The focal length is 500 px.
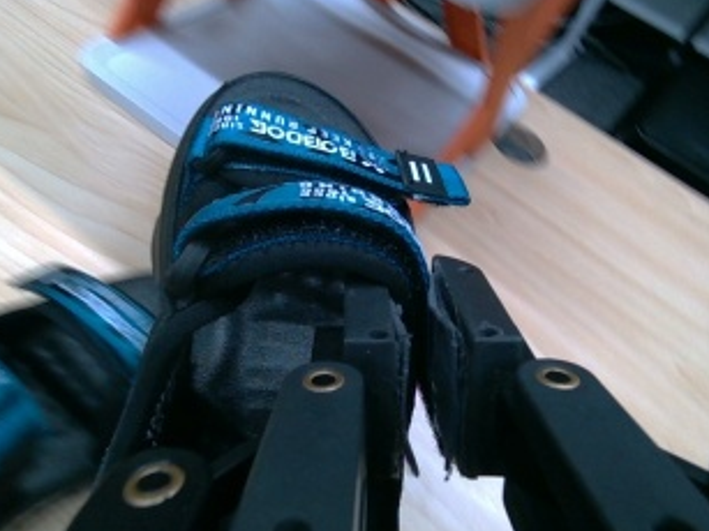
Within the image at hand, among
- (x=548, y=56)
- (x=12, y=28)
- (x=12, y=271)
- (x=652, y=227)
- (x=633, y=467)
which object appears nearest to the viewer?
(x=633, y=467)

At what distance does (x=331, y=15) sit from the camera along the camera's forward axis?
0.42 m

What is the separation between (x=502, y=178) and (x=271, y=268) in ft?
1.02

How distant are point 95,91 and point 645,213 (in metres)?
0.41

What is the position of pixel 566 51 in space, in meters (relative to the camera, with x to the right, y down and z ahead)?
(0.764, -0.768, 1.771)

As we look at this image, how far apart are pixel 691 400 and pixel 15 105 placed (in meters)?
0.45

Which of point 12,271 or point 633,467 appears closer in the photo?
point 633,467

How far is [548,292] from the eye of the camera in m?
0.32

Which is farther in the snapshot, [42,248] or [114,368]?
[42,248]

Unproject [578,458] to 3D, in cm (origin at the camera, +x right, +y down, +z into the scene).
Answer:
(2.4, 2.1, 5.3)

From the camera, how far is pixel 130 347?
0.18 metres

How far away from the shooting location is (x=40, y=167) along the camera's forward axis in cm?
28.4

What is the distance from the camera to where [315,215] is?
9.8 cm

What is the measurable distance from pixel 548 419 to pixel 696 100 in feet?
3.90

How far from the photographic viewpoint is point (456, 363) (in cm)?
8.0

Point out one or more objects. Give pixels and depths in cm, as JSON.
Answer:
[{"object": "held sandal", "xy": [306, 192], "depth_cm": 9.7}]

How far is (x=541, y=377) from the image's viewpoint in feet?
0.22

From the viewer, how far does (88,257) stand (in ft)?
0.85
